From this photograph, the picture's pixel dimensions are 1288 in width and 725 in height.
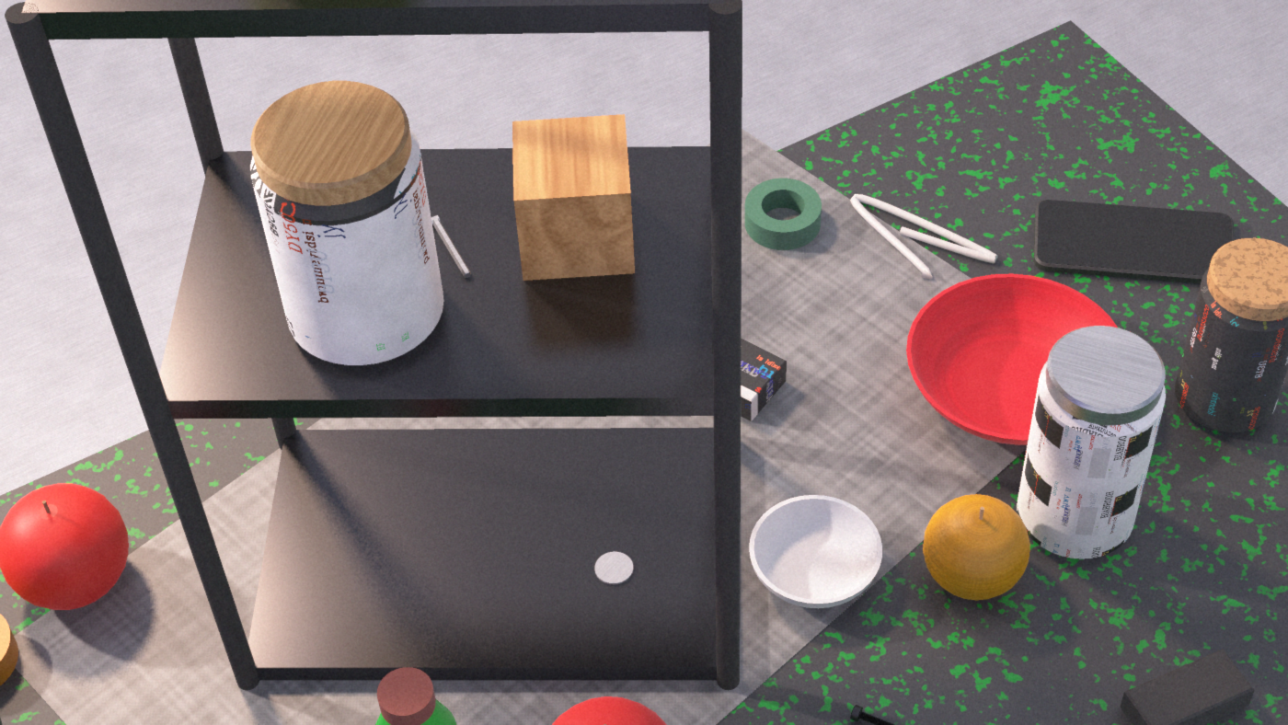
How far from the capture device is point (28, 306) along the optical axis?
8.591 feet

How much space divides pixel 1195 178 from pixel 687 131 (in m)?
1.33

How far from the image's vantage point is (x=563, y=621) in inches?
49.64

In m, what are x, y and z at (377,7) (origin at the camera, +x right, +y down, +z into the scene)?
(-0.112, -0.149, 0.851)

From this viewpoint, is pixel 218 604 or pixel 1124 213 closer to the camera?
pixel 218 604

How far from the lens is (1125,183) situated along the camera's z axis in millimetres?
1519

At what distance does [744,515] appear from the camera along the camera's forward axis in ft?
4.36

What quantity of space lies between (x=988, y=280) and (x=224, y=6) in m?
0.70

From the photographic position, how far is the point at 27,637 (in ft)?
4.21

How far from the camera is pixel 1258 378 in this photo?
4.303 ft

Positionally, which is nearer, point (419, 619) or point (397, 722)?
point (397, 722)

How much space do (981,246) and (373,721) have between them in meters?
0.57

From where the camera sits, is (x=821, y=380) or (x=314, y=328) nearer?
(x=314, y=328)

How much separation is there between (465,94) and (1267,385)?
172.1cm

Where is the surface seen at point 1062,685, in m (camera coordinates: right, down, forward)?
(0.256, 0.198, 1.237)

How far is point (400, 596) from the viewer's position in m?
1.28

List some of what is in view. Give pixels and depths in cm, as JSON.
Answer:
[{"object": "jar", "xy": [1237, 338], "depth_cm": 128.6}]

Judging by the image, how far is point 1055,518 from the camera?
4.162ft
